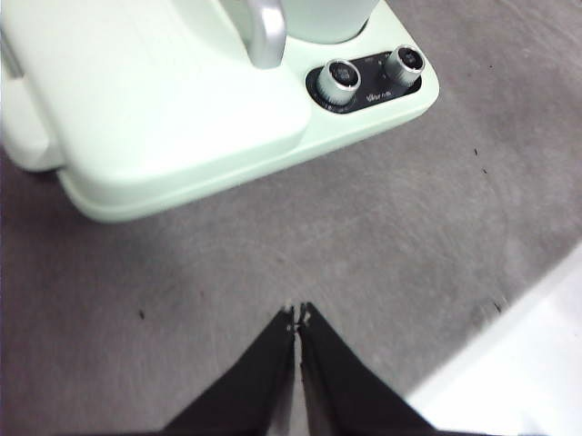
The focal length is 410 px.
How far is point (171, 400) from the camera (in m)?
0.27
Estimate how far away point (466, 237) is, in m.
0.42
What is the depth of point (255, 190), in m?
0.36
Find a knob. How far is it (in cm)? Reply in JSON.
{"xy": [340, 79], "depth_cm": 34.2}
